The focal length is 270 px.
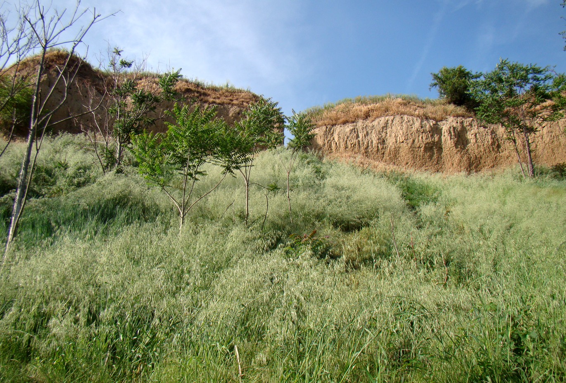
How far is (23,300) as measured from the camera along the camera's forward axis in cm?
314

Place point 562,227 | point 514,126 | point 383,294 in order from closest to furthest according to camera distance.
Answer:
point 383,294 → point 562,227 → point 514,126

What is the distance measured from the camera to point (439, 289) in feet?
12.6

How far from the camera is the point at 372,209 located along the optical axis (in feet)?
28.6

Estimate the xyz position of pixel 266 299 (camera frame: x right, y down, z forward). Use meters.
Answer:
(-0.22, 1.44, 3.59)

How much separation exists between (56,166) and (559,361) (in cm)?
1453

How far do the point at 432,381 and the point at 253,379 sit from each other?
1.36 metres

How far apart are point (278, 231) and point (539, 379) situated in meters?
5.41

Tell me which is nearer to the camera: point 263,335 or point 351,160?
point 263,335

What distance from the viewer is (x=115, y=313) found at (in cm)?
306

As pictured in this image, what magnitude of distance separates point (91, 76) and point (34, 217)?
16.0 m

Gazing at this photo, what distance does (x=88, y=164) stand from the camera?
1165 cm

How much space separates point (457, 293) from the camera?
3.67m

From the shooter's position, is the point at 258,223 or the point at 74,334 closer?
the point at 74,334

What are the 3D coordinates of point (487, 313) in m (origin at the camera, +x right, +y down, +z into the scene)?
(2.04, 1.23, 2.69)

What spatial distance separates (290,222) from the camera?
25.9 ft

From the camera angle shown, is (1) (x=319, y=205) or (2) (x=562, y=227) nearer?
(2) (x=562, y=227)

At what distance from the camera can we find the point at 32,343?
2568mm

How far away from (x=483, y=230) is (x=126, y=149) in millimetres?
16007

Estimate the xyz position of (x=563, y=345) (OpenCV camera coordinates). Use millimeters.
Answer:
(2220, 1217, 2125)

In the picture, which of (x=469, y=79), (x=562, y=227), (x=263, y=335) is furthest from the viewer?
(x=469, y=79)

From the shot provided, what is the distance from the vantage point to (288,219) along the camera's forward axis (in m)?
8.07

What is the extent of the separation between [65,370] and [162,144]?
5946 mm
